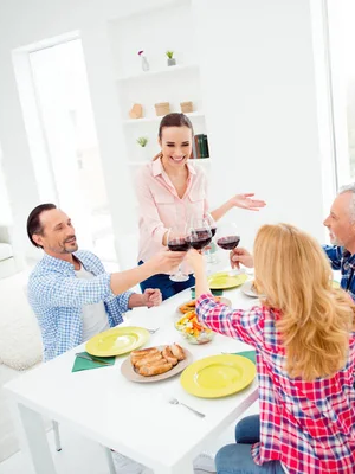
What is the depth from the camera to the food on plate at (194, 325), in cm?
168.5
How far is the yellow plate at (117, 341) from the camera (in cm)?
173.6
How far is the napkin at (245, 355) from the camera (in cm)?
158.7
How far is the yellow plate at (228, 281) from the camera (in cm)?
221.3
